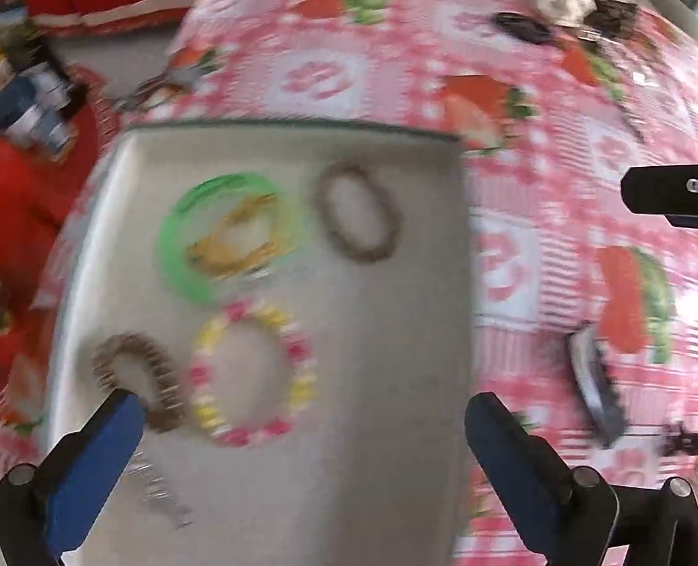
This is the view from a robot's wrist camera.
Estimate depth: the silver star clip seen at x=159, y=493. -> Around 165 mm
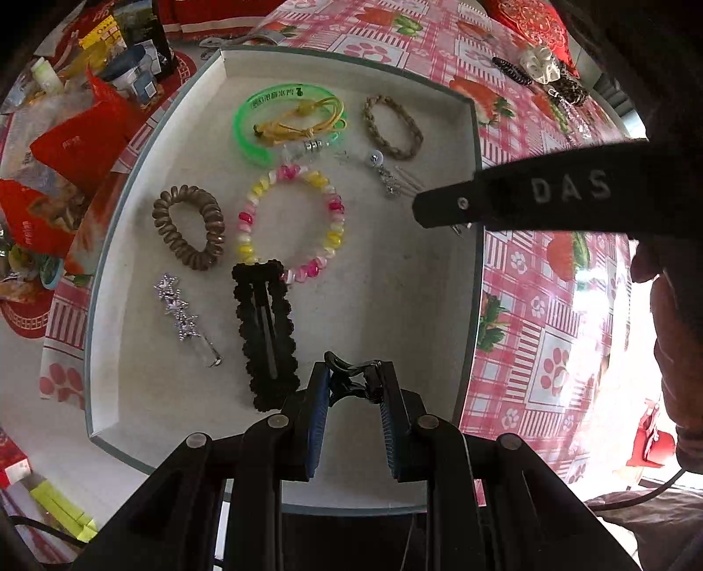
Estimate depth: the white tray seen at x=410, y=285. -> Around 162 mm
